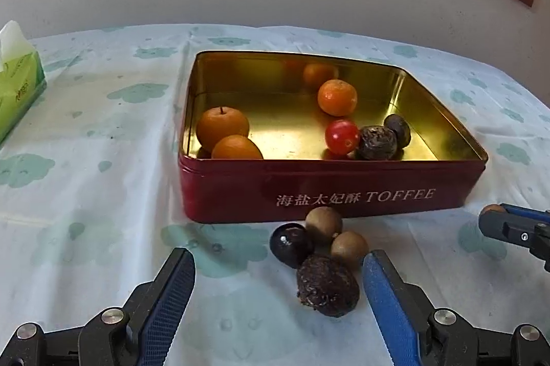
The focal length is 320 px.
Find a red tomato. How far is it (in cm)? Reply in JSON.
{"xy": [342, 135], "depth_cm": 25.5}
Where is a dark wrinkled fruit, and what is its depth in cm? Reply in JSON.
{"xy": [328, 287], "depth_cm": 14.5}
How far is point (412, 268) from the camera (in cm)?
18.8
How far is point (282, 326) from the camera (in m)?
0.15
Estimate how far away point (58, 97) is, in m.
0.29
